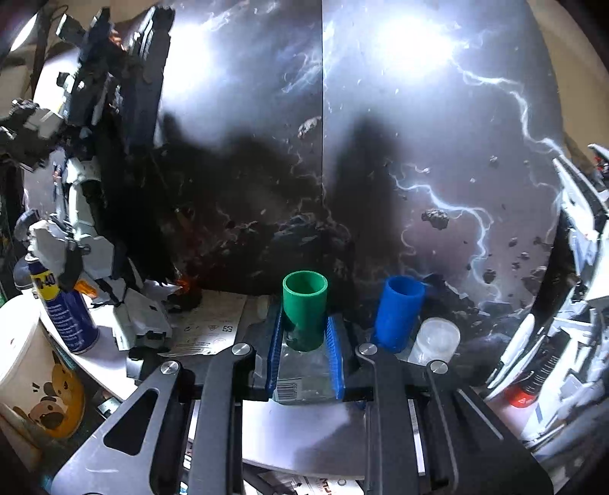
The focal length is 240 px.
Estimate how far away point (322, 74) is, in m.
0.14
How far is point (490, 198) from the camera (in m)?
0.08
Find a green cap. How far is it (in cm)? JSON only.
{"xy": [304, 308], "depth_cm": 10.1}
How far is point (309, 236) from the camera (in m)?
0.19
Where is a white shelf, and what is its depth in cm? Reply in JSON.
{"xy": [298, 435], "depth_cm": 9.8}
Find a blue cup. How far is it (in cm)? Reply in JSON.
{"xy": [400, 312], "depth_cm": 9.7}
